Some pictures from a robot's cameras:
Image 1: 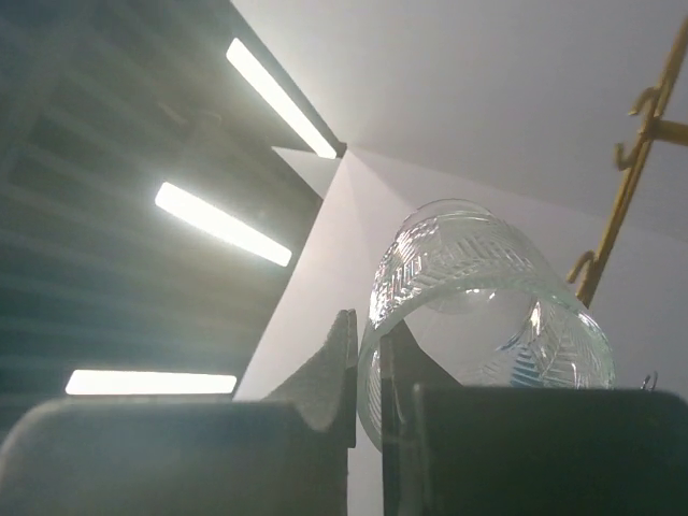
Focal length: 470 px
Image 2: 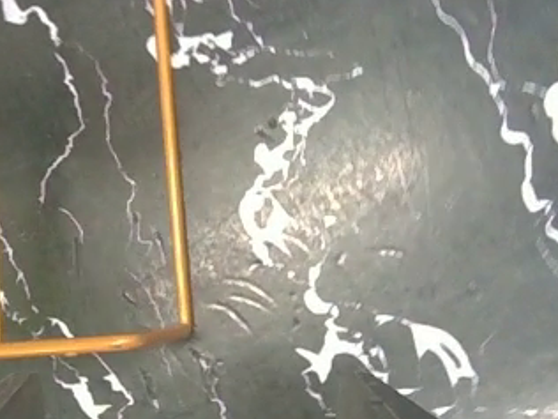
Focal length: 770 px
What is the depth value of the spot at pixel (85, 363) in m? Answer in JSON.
{"result_m": 0.3}
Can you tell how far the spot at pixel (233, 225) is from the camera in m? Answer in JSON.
{"result_m": 0.3}
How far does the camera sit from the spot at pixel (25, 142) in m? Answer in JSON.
{"result_m": 0.3}
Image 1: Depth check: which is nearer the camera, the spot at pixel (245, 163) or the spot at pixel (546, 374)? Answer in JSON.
{"result": "spot at pixel (546, 374)"}
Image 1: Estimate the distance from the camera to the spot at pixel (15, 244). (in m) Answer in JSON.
{"result_m": 1.8}
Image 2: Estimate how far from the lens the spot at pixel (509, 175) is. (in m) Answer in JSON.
{"result_m": 0.3}
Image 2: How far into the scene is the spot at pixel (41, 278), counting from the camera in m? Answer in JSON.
{"result_m": 0.3}
